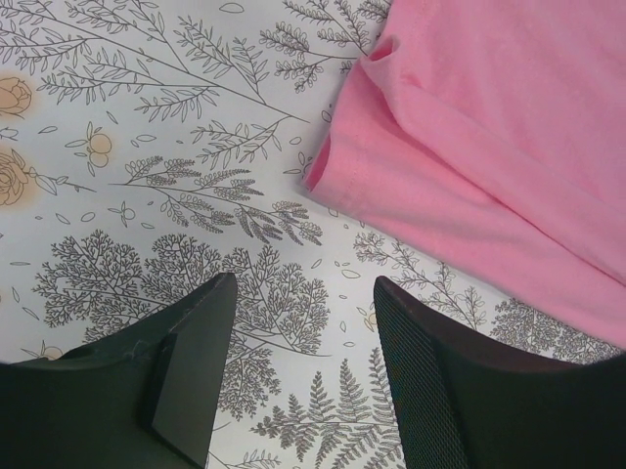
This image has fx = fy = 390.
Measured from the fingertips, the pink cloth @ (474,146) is 13.6cm away.
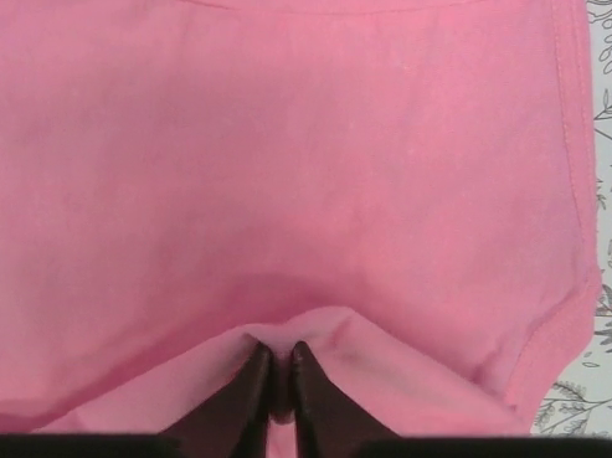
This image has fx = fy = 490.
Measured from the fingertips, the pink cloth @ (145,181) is 8.7cm away.
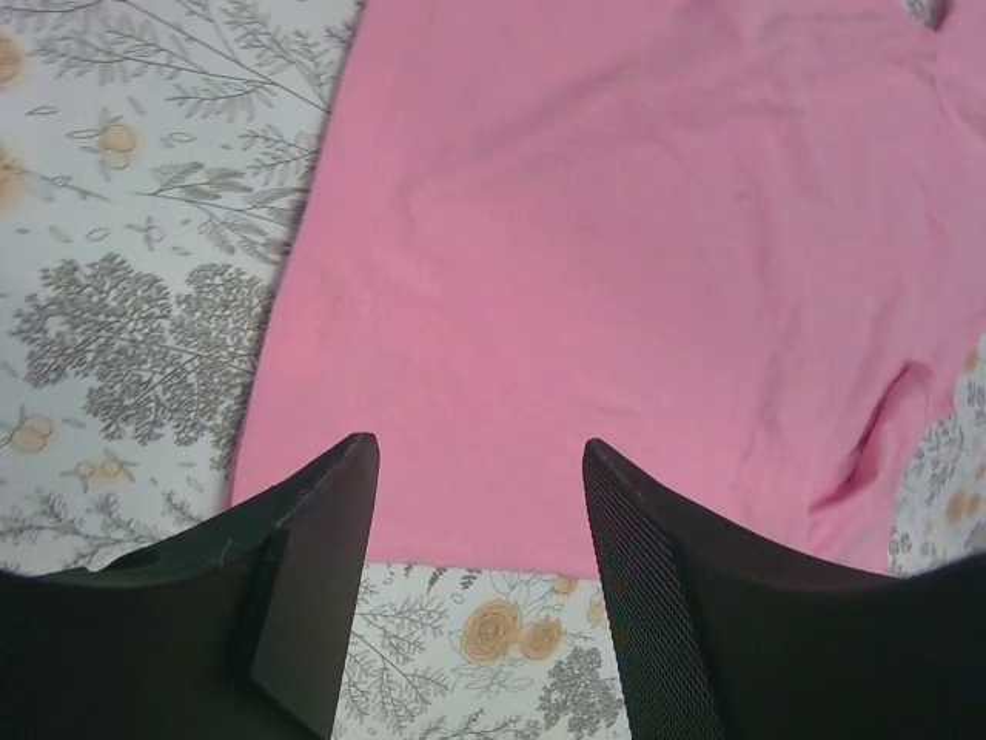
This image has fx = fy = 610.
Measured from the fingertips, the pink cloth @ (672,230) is 27.1cm away.
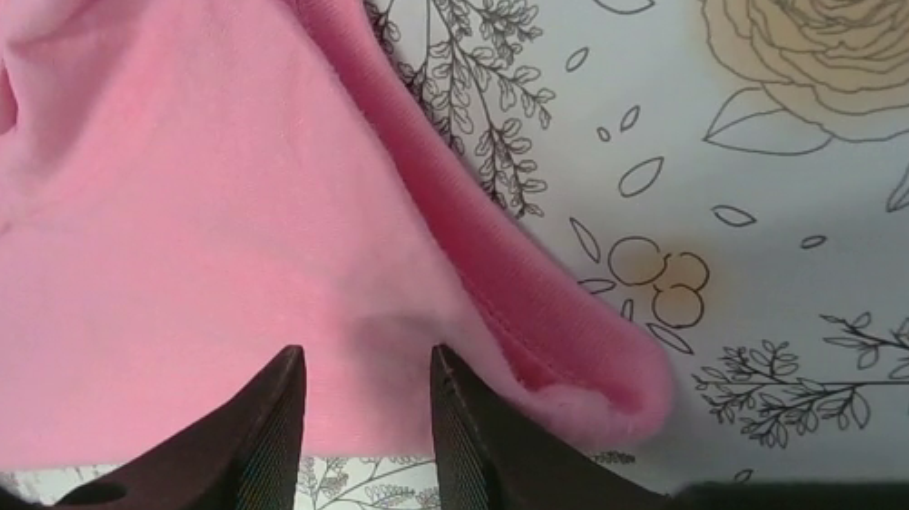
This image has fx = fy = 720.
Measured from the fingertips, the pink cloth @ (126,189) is 9.5cm away.
